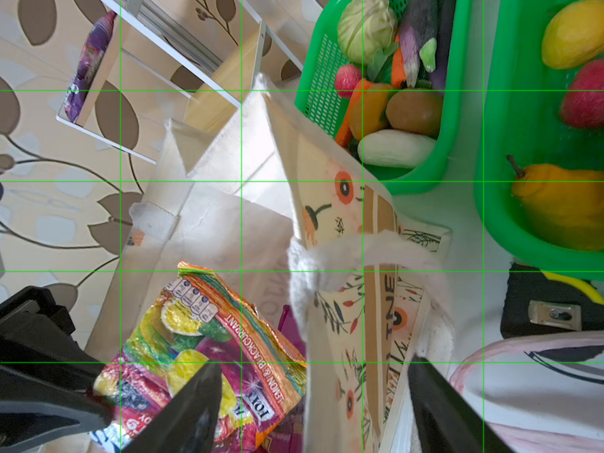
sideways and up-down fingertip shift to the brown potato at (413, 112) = 127 mm right / 59 mm up
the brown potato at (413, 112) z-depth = 330 mm
